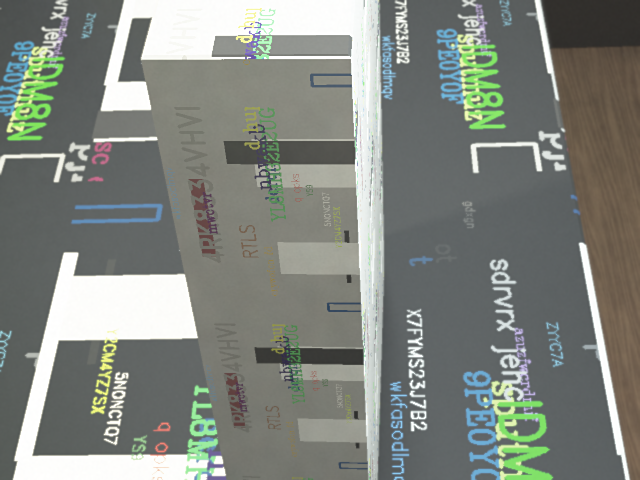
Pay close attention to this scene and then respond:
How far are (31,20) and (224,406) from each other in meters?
0.480

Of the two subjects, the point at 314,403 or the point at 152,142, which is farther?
the point at 152,142

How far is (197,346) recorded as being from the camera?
0.587m

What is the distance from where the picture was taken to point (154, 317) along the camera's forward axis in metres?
0.602

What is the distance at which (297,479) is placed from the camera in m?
0.420

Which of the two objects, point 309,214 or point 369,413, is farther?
point 369,413

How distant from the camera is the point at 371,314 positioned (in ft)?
1.424

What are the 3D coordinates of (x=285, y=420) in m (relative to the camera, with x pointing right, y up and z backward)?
(-0.012, -0.061, -0.393)

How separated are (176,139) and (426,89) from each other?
43.2 centimetres

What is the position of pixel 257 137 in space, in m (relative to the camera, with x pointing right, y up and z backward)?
(-0.016, 0.027, -0.302)

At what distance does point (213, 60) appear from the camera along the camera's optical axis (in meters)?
0.285

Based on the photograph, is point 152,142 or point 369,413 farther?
point 152,142

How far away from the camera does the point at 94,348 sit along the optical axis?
1.933ft

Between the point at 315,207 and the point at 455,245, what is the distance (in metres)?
0.315

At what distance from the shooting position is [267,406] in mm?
388

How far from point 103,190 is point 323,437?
31.4cm

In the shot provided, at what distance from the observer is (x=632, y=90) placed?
1.888m

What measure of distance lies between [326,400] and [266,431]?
2.8 centimetres

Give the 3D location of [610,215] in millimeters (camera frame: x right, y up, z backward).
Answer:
(423, 36, -1696)

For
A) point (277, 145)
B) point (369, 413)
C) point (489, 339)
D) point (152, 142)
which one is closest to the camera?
point (277, 145)

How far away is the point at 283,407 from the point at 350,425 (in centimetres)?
2.4

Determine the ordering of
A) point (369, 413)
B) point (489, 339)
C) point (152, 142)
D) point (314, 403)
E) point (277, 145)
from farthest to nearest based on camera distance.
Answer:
point (152, 142) → point (489, 339) → point (369, 413) → point (314, 403) → point (277, 145)

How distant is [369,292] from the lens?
0.412 meters
